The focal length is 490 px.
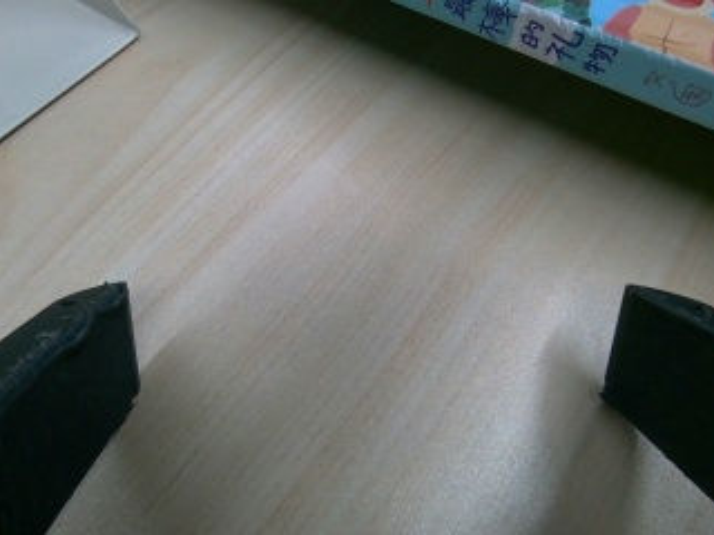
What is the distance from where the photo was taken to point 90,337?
0.219 ft

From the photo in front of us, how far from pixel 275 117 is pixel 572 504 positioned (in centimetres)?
10.9

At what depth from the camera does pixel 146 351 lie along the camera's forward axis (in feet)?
0.318

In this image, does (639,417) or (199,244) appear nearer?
(639,417)

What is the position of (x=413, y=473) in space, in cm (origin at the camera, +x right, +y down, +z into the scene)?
(1.0, 3.8, 8.9)

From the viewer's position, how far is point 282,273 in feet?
0.350

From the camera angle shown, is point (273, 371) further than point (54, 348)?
Yes

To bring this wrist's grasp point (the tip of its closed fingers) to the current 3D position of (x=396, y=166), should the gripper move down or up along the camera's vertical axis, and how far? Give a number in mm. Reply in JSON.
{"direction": "up", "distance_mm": 33}

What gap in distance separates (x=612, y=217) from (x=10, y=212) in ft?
0.469

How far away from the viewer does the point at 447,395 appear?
96 millimetres

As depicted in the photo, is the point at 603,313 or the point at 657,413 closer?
the point at 657,413

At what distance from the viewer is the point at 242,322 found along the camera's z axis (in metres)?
0.101

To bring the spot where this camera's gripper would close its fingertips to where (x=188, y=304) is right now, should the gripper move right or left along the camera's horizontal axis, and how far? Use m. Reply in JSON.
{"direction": "left", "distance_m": 0.039}

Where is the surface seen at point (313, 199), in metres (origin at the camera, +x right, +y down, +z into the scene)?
(-0.011, -0.016, 0.116)

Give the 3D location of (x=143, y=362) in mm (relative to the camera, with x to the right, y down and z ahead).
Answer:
(-43, 19, 96)

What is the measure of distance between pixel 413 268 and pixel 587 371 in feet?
0.133

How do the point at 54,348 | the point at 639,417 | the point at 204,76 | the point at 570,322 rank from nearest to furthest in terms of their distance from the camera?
the point at 54,348, the point at 639,417, the point at 570,322, the point at 204,76

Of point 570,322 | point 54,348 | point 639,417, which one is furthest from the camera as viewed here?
point 570,322

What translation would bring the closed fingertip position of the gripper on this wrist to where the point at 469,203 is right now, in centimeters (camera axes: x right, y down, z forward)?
(2.4, -2.3, 0.4)

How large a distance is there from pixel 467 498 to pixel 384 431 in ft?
0.060

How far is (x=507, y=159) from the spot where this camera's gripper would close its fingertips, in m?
0.051

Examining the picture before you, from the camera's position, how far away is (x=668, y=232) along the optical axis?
116 millimetres

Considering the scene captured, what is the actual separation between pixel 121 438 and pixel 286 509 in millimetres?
34

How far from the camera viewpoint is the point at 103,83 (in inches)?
5.13

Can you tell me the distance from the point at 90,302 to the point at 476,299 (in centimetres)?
7.5

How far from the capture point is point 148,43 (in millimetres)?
139

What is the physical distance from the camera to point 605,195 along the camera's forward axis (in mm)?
121
